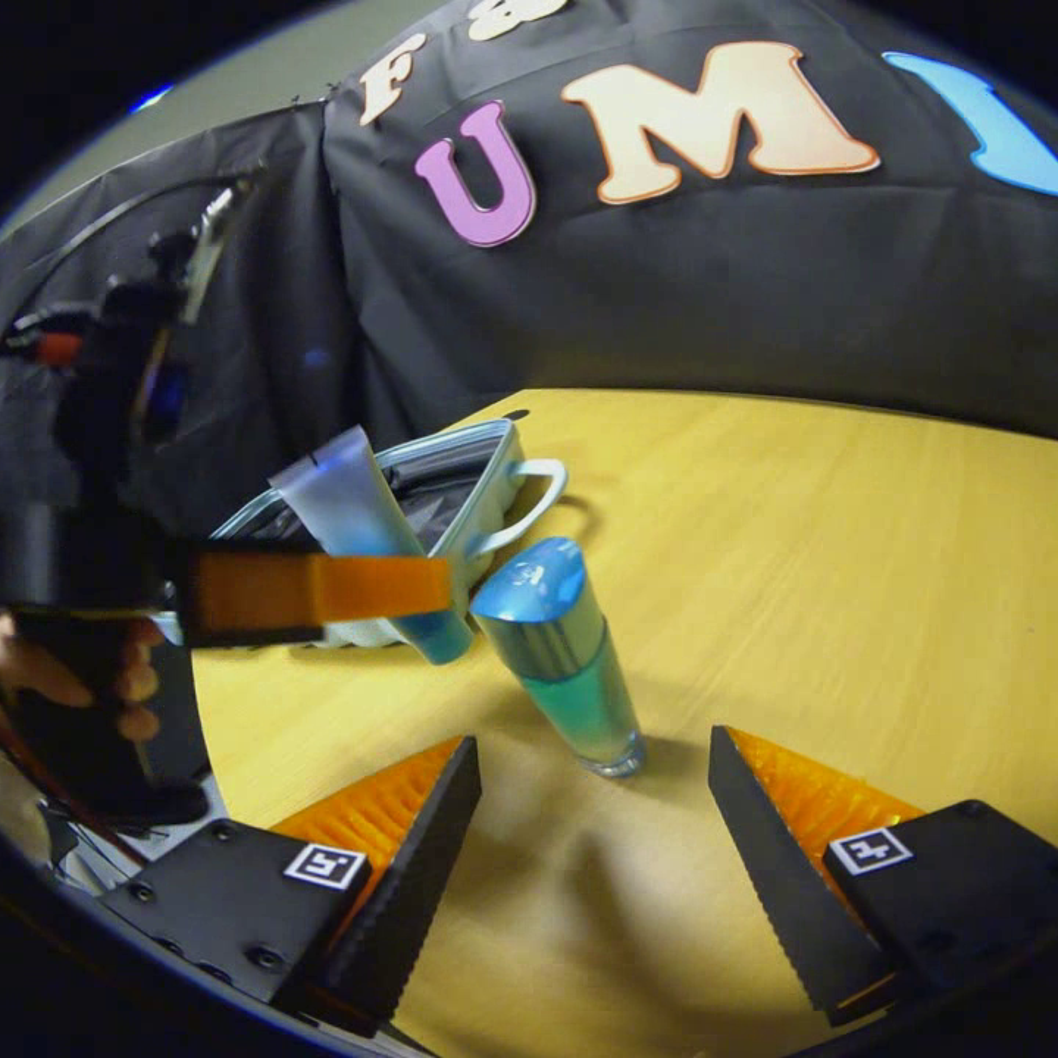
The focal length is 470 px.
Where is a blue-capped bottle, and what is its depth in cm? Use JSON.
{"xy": [538, 612], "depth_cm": 13.8}
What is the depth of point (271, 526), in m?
0.577
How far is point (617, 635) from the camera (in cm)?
31.5
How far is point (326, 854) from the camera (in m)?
0.066
